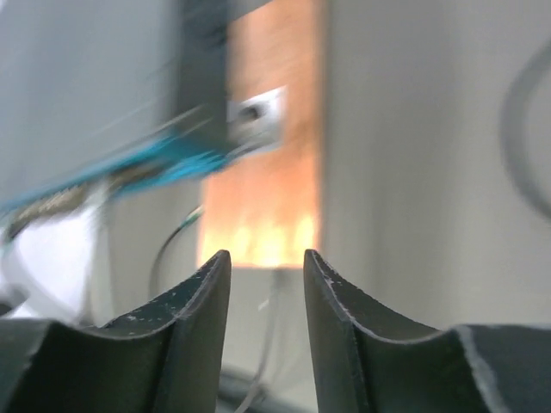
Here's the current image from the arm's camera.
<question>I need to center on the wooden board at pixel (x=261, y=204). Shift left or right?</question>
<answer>left</answer>
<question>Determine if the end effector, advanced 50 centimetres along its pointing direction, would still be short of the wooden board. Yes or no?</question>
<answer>no</answer>
